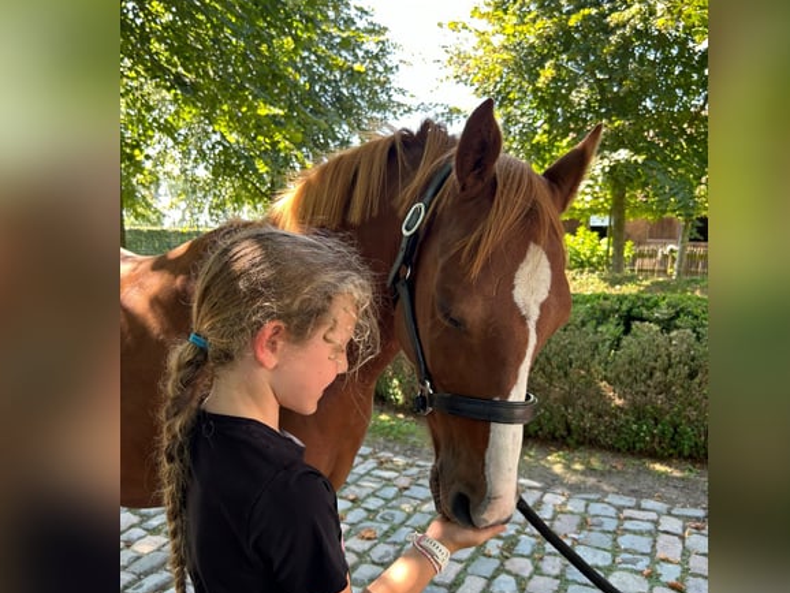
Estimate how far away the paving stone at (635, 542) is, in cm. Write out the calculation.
Opposite edges: (617, 540), (651, 545)
Real size ~ 26.8 cm
Size in the image = sqrt((651 - 617)**2 + (545 - 540)**2) = 34 px
Focal length ~ 580 px
Depth = focal length * real size / size in the image = 580 * 26.8 / 34 = 457.2 cm
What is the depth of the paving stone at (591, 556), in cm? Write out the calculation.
Opposite edges: (574, 550), (612, 559)
Real size ~ 28.9 cm
Size in the image = sqrt((612 - 574)**2 + (559 - 550)**2) = 39 px
Depth = focal length * real size / size in the image = 580 * 28.9 / 39 = 429.8 cm
